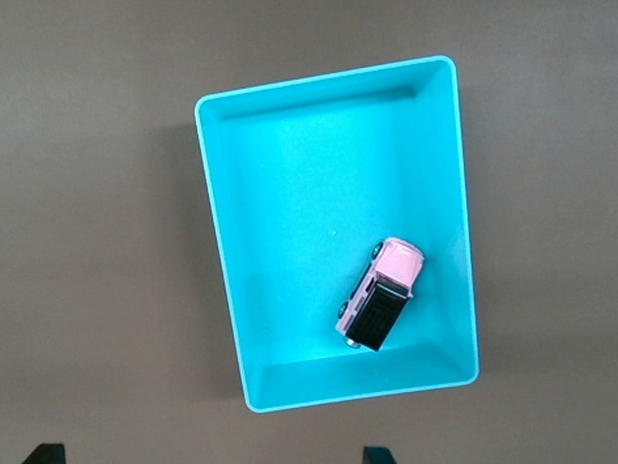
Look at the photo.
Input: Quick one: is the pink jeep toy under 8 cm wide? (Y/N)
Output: Y
